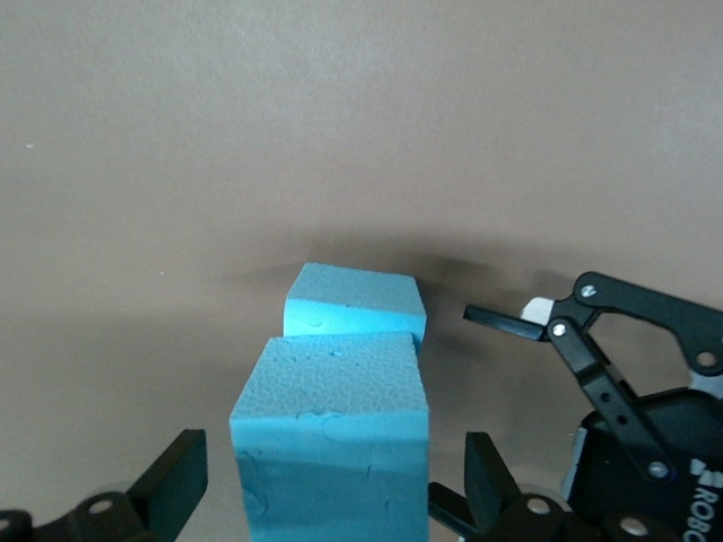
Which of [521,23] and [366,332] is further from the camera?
[521,23]

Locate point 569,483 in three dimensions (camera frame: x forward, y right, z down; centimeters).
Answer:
(17.4, 8.2, 8.3)

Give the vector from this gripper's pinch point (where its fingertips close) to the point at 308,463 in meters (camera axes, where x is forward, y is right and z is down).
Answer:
(-0.040, -0.006, -0.009)

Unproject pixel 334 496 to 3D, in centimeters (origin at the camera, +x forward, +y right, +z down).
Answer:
(12.7, -0.9, 6.4)

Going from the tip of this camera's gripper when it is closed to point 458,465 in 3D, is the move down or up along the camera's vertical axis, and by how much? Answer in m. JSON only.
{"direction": "down", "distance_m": 0.056}

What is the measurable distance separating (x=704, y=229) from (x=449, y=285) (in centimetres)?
13.9

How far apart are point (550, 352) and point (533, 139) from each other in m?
0.12

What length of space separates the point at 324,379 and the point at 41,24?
0.698 feet

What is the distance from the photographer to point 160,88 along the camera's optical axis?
0.690ft

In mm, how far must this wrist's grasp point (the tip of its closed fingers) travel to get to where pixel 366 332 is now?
43

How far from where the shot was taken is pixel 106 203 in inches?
8.88

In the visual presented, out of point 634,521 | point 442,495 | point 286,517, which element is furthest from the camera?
point 442,495

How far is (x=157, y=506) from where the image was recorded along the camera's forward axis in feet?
0.38

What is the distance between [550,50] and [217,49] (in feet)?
0.52

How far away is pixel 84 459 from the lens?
26.9 cm

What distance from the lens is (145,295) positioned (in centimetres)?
24.0

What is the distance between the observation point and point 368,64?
0.682 feet

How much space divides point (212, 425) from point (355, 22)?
234 mm

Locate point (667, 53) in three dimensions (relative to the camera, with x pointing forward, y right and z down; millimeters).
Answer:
(207, 144, -106)

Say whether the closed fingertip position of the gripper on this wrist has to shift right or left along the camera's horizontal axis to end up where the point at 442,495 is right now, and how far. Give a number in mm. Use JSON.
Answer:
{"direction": "right", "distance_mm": 46}

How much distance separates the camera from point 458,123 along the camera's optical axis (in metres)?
0.22

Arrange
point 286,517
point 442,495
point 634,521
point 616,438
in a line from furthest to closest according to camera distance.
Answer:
1. point 442,495
2. point 616,438
3. point 286,517
4. point 634,521

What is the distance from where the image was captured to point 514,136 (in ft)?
0.71

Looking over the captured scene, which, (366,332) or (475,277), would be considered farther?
(475,277)

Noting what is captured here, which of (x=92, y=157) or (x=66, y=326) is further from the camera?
(x=66, y=326)

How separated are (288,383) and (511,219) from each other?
0.15 m

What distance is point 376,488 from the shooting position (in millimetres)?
127
